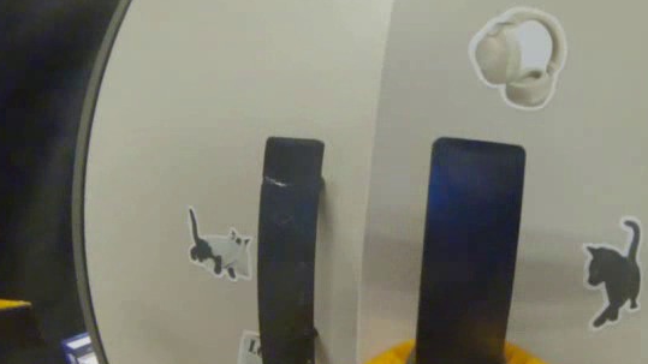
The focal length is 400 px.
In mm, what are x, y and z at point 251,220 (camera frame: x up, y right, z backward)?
(-25, -44, -228)

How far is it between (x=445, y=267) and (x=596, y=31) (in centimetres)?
16.7

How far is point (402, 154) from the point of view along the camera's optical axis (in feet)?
0.57

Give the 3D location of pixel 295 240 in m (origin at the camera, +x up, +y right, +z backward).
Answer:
(-0.032, -0.015, -0.184)

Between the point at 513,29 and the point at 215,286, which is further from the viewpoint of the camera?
the point at 215,286

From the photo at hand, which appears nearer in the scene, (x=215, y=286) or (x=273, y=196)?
(x=273, y=196)

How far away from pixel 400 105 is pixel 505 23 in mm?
76

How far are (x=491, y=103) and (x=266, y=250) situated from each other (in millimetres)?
137

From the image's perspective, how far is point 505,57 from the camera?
6.63 inches

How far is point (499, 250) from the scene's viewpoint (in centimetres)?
11.0

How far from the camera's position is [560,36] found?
161mm

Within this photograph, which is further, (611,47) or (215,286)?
(215,286)

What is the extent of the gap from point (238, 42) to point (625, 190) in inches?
9.95

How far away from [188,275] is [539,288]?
214 millimetres

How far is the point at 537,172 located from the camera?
16.1cm

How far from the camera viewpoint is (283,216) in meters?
0.19

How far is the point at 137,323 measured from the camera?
0.861ft

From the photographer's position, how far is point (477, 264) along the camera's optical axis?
4.47 inches

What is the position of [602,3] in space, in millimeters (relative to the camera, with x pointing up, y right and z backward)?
(120, 147, -153)

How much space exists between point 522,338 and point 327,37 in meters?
0.22

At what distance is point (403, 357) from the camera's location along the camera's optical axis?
0.416ft
